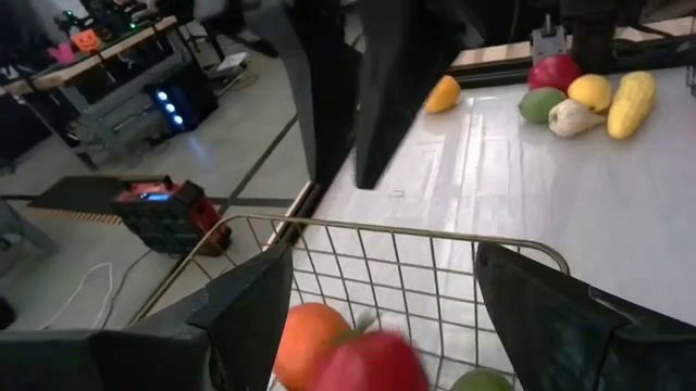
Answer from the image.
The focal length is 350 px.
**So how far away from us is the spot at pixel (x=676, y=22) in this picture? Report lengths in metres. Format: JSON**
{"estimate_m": 0.58}

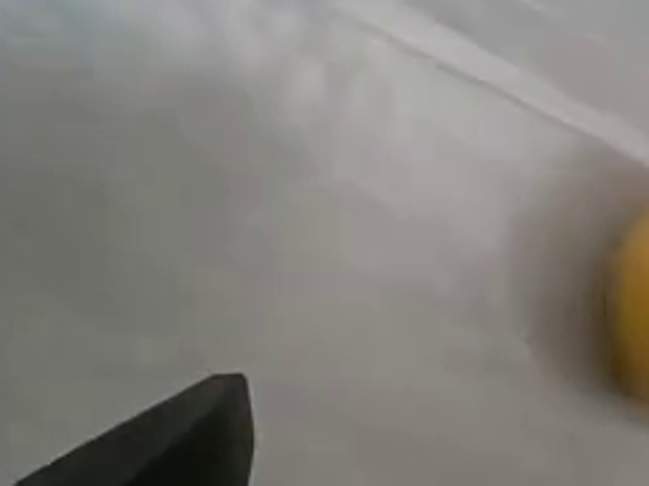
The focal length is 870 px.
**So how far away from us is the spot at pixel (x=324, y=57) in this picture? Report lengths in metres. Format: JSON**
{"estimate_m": 0.18}

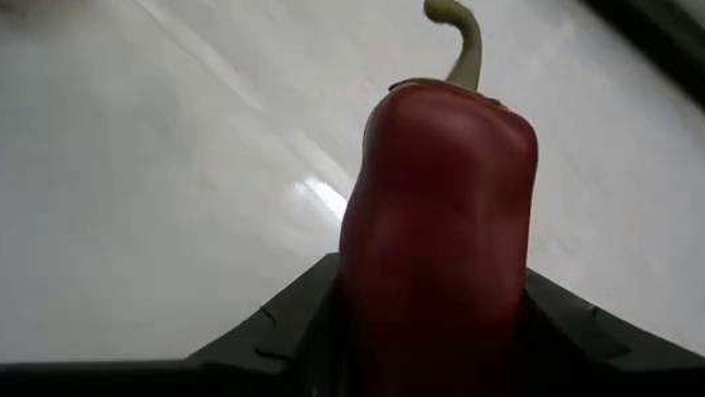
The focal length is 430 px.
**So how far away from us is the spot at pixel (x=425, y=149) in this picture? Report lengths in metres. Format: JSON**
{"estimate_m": 0.09}

